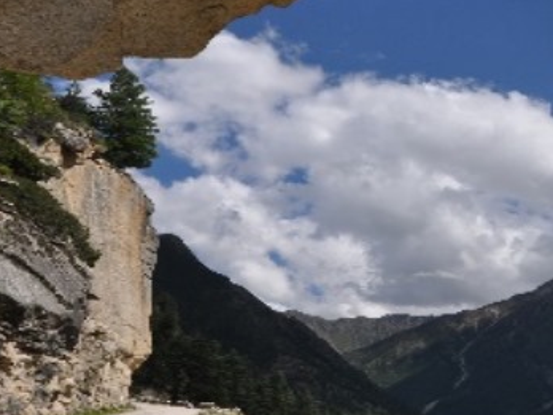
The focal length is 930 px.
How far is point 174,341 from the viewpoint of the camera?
69.5 meters

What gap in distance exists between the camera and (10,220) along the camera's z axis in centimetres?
3155

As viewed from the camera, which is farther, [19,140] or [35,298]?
[19,140]

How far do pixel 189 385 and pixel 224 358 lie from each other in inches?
270

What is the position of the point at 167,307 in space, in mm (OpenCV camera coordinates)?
(-8897, 8367, 81143)

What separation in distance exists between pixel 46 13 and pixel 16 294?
73.8 ft

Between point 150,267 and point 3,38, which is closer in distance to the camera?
point 3,38

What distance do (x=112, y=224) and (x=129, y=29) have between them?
34172mm

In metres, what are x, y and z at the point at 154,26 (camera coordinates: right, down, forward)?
(-1.09, -1.66, 8.77)

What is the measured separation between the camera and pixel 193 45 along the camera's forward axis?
9.22 m

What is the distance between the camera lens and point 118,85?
56.9 meters

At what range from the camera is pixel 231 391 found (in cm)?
6735

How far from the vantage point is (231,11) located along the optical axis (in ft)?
28.3

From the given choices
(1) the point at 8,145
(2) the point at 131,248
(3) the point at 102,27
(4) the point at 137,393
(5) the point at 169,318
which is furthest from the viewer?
(5) the point at 169,318

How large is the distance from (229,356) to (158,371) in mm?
11943

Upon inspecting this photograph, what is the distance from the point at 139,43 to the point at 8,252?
2248 cm

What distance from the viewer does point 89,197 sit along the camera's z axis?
40865 mm

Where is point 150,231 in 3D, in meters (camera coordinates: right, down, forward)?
(-6.22, 1.18, 48.78)

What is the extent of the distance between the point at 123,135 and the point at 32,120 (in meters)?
16.4

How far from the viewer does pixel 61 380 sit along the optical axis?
33105 millimetres

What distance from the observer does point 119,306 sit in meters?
41.8

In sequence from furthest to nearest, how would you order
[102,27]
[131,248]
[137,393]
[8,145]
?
1. [137,393]
2. [131,248]
3. [8,145]
4. [102,27]

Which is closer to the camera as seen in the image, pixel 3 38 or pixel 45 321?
pixel 3 38
